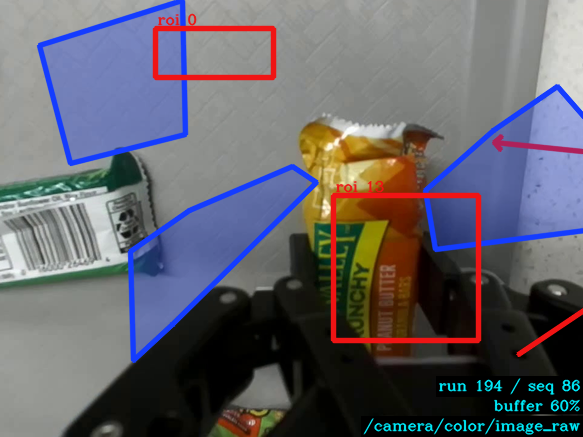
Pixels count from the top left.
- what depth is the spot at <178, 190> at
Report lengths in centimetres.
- 19.4 centimeters
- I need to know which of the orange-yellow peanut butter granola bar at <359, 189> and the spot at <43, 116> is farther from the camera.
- the spot at <43, 116>
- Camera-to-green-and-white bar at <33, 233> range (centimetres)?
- 17.5 centimeters
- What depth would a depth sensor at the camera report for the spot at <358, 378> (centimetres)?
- 8.1 centimeters
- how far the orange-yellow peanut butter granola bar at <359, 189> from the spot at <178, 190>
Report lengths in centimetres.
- 8.9 centimeters
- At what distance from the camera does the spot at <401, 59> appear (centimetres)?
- 18.0 centimeters
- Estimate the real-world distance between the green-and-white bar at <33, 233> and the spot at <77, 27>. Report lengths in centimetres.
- 8.5 centimeters
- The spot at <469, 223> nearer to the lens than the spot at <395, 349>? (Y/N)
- N
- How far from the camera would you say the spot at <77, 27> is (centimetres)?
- 17.5 centimeters
